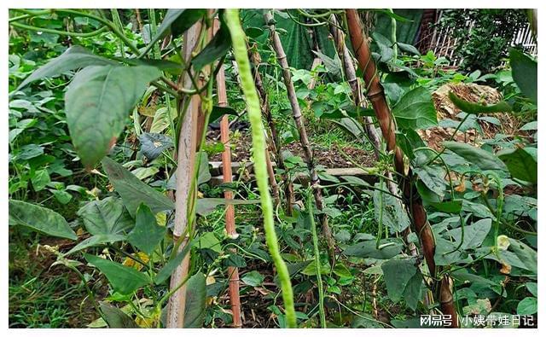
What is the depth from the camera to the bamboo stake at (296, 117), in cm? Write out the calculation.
Edge pixels: (268, 10), (332, 249)
Real span across the view ≈ 41.4 cm
Span in the image = √((332 - 268)² + (249 - 10)²) = 247 px
Focal length ≈ 530 px
Distance = focal length × real span / span in the image = 530 × 41.4 / 247 = 88.8 cm
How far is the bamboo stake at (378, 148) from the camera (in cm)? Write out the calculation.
Edge pixels: (330, 16), (415, 255)
Real span across the view ≈ 35.6 cm
Span in the image = √((415 - 330)² + (255 - 16)²) = 254 px
Distance = focal length × real span / span in the image = 530 × 35.6 / 254 = 74.3 cm
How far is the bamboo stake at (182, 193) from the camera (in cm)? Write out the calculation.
Edge pixels: (194, 25), (176, 328)
Real span across the view ≈ 24.4 cm
Span in the image = √((194 - 176)² + (328 - 25)²) = 304 px
Distance = focal length × real span / span in the image = 530 × 24.4 / 304 = 42.5 cm
